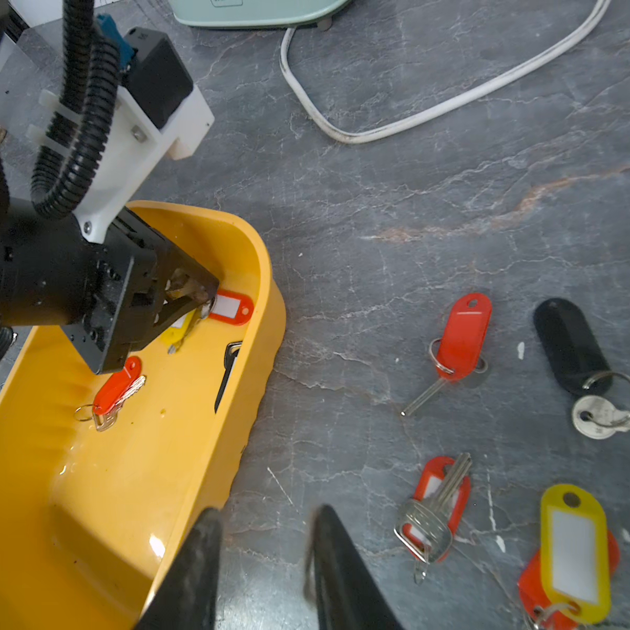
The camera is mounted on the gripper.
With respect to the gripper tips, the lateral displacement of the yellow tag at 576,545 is 5.2 inches right.
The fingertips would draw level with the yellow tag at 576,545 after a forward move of 1.3 inches.
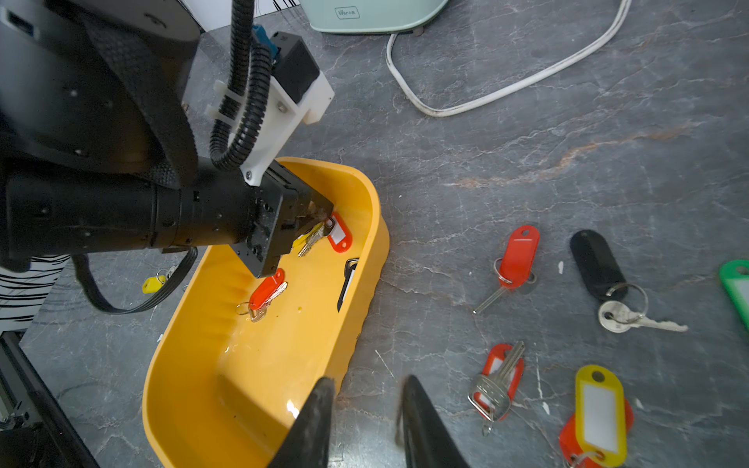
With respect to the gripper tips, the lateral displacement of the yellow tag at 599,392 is 5.5 inches right.
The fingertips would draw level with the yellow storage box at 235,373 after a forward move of 4.5 inches.
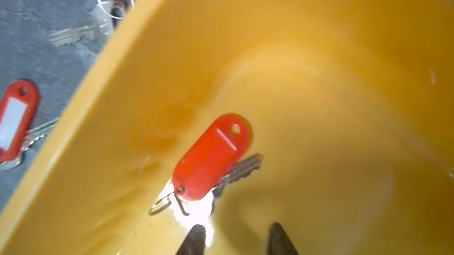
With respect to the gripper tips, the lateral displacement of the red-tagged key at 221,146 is 0.3 inches left.
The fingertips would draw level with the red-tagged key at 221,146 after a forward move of 1.0 inches.
